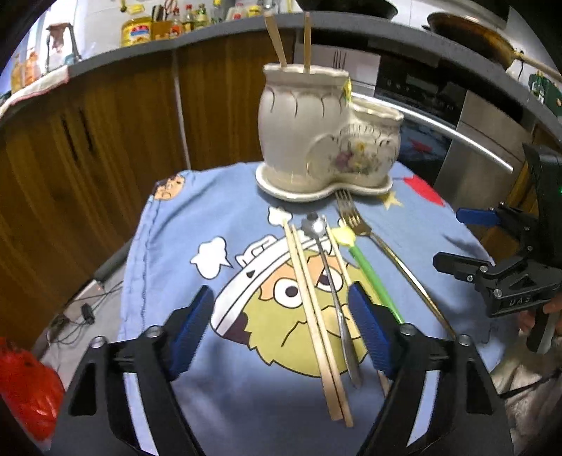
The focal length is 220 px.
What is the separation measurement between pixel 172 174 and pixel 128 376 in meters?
0.838

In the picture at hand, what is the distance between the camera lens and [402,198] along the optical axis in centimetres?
27.7

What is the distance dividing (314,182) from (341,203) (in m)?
0.049

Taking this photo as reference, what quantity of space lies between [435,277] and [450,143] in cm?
33.6

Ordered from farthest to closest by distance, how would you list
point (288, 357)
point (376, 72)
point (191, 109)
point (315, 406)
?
1. point (191, 109)
2. point (376, 72)
3. point (288, 357)
4. point (315, 406)

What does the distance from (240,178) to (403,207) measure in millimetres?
224

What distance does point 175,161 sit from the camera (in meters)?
0.771

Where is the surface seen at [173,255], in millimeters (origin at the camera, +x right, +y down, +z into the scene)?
(-101, 22, 184)

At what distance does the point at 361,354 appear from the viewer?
134mm

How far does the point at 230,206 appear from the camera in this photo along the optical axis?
23.7 cm

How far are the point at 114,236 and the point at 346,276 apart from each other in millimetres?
812

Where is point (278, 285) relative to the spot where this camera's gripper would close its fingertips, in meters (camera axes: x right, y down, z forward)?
(-0.003, 0.009, 0.046)

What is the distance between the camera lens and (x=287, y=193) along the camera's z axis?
0.756ft

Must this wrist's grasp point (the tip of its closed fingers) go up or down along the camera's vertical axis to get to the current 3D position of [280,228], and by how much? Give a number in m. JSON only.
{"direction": "up", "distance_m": 0.039}

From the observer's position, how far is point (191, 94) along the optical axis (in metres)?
0.596

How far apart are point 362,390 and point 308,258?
0.124 m

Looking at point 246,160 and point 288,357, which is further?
point 246,160

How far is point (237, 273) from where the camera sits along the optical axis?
18.0cm

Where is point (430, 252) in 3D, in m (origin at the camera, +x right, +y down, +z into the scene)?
(0.174, 0.023, 0.208)

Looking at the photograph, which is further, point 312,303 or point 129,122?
point 129,122

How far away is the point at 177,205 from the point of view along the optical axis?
0.226m

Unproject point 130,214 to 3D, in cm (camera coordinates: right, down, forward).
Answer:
(-56.8, -6.4, 66.9)

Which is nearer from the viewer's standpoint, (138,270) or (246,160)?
(138,270)

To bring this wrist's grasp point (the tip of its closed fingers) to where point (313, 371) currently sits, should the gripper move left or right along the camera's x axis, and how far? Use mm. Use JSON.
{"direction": "right", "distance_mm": 22}

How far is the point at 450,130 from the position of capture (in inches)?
11.04

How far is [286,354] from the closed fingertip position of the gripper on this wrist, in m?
0.051

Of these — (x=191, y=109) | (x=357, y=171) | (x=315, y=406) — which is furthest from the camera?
(x=191, y=109)
